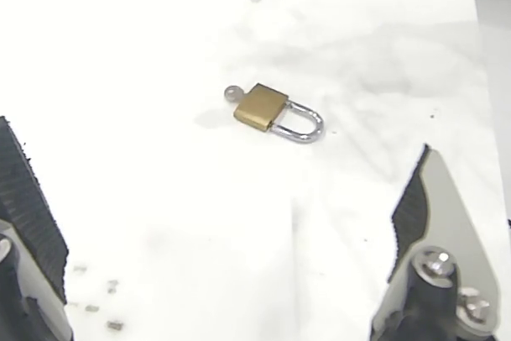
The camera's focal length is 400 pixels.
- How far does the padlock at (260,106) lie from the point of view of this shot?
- 35.5 centimetres
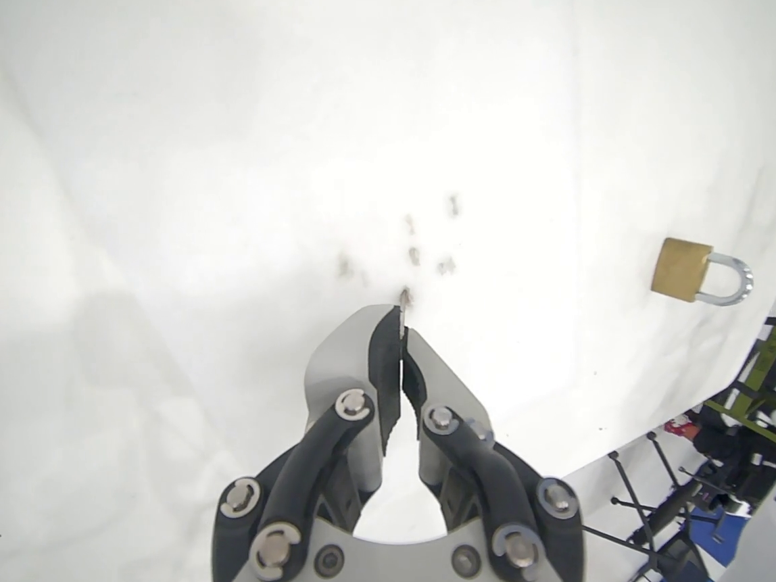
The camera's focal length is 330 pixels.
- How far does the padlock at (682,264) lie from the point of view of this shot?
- 24.1 centimetres
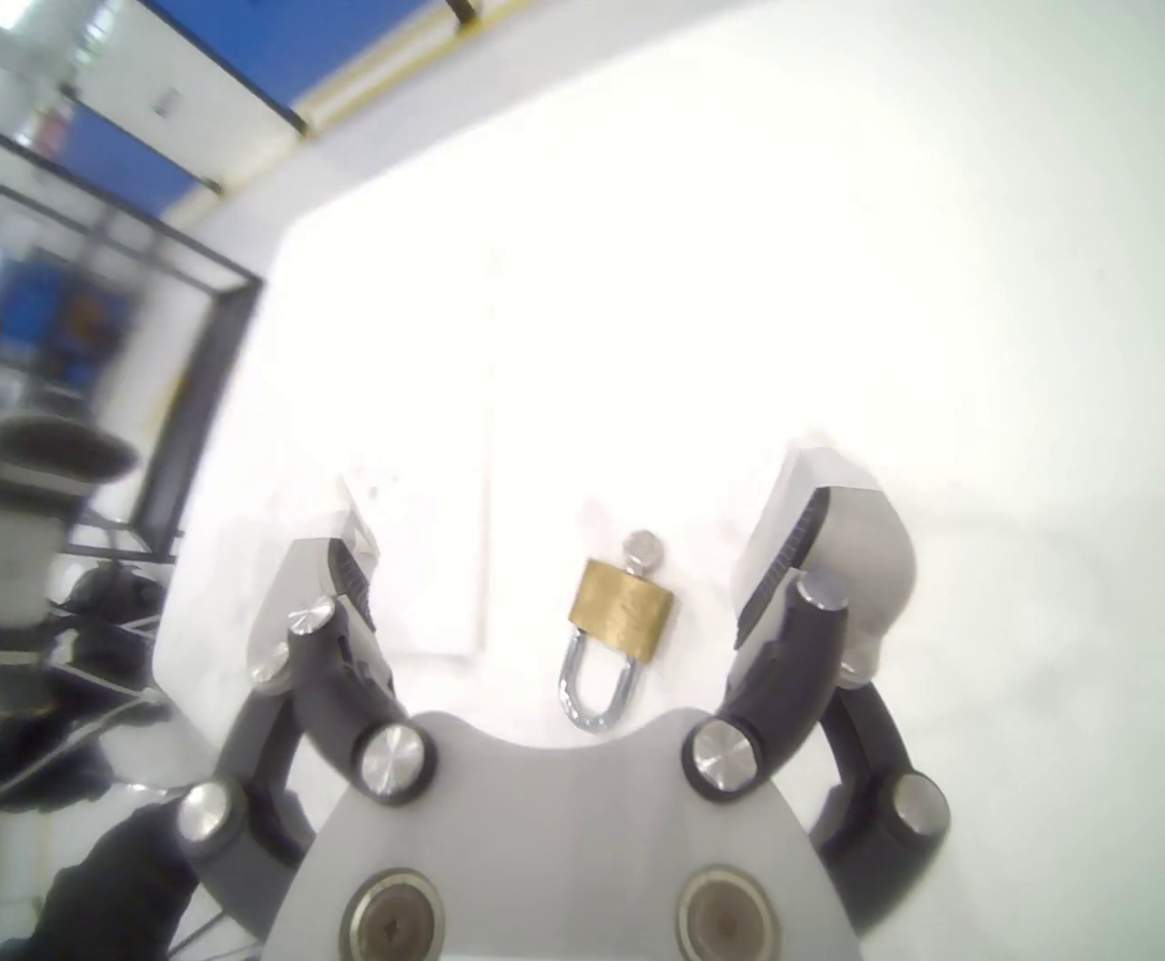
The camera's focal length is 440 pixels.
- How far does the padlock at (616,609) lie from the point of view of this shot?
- 20.3 centimetres
